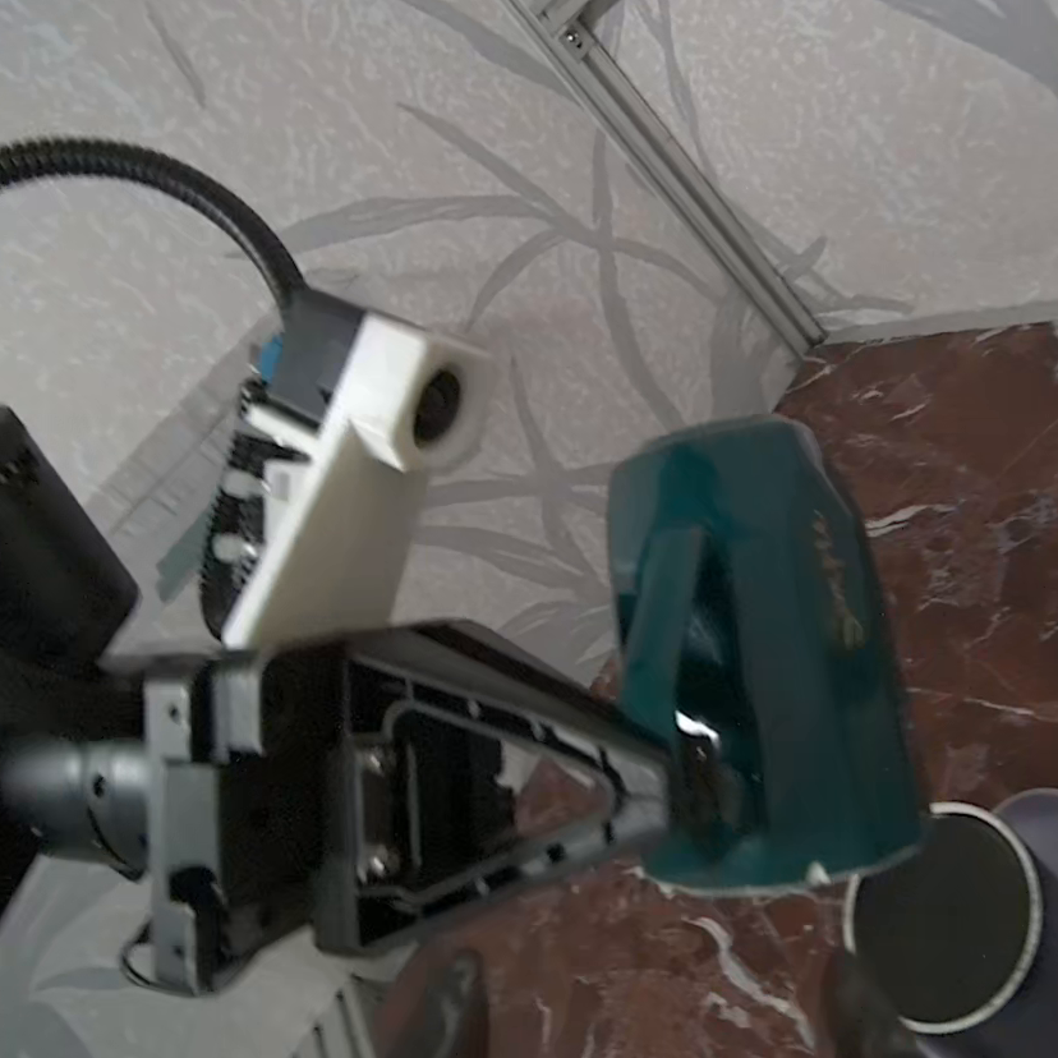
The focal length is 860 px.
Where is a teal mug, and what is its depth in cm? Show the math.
Location: (753, 647)
Opposite edges: (618, 677), (891, 634)
Apparent size = √((891 - 618)² + (677 - 634)²) = 276 px
Actual size ≈ 6.2 cm
Distance from the camera = focal length · actual size / apparent size = 860 · 6.2 / 276 = 19.3 cm
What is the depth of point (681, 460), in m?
0.209
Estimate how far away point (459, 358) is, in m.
0.216
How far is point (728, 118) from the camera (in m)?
0.759
